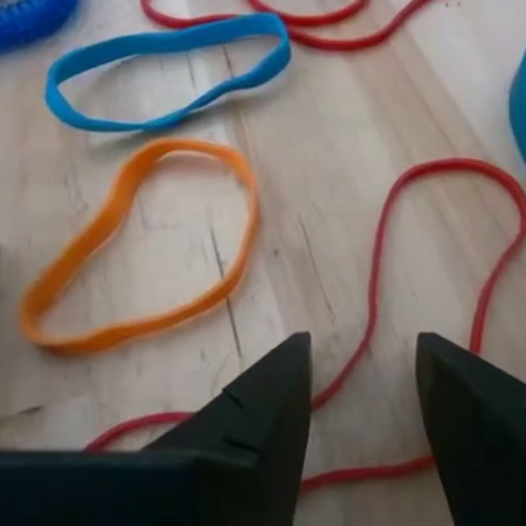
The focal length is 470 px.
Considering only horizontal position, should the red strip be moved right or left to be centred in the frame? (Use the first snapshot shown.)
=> left
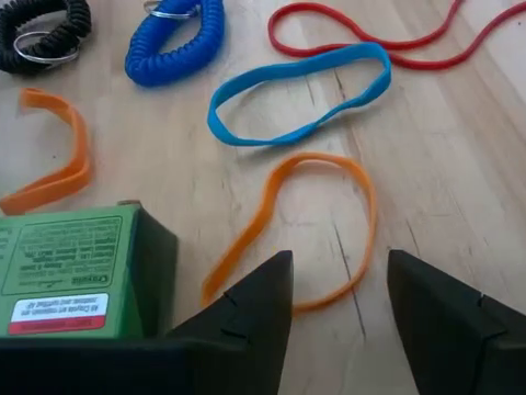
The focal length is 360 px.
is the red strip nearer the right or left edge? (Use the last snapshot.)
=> left
